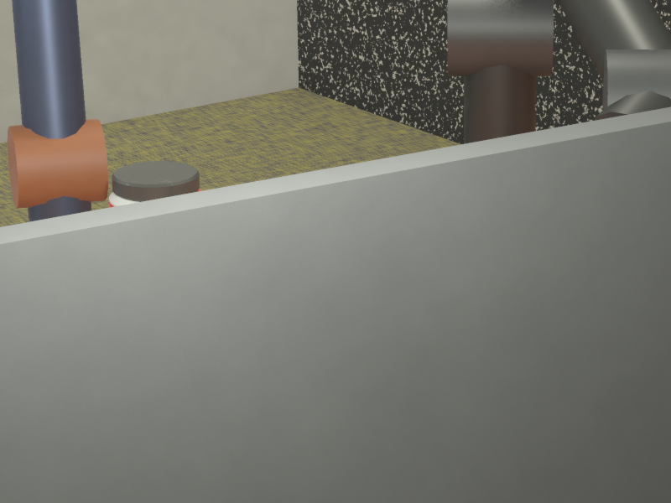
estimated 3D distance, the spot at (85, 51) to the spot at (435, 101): 0.85 metres
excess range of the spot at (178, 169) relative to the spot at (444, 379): 0.87 metres
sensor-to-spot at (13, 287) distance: 0.89 metres
